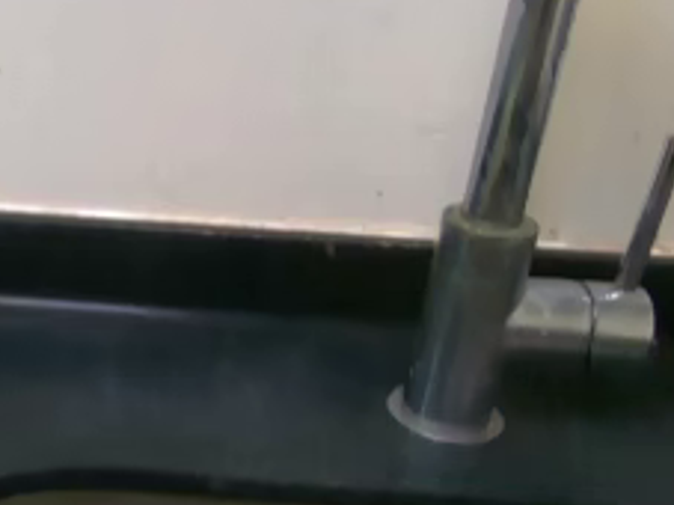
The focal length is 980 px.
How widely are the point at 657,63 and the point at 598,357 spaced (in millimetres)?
162

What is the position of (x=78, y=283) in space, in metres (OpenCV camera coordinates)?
(-0.135, 0.016, 0.499)

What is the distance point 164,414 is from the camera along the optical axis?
415 millimetres

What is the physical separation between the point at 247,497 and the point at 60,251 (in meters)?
0.186

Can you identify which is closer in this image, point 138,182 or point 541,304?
point 541,304

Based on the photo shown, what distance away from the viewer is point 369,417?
439 millimetres

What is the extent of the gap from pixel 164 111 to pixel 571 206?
0.216 m

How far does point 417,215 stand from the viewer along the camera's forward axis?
21.07 inches

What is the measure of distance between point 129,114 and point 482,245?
7.69 inches

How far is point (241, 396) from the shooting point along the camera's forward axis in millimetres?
438

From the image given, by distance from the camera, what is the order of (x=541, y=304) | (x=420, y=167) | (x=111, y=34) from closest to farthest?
(x=541, y=304) < (x=111, y=34) < (x=420, y=167)

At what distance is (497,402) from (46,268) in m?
0.231

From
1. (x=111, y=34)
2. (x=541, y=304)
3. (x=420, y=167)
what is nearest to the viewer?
(x=541, y=304)

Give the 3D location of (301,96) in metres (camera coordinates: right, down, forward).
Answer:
(-0.020, -0.078, 0.504)

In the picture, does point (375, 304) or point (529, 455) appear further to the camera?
point (375, 304)

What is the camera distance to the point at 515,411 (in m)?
0.465

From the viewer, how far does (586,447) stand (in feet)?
1.465

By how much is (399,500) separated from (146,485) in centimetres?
9.9

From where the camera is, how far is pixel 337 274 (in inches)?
20.43

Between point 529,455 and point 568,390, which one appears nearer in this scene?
point 529,455

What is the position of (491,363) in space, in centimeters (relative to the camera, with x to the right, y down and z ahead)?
(6.1, 4.7, 42.9)

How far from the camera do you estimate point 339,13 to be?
49.1cm

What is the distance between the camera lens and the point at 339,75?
0.502m
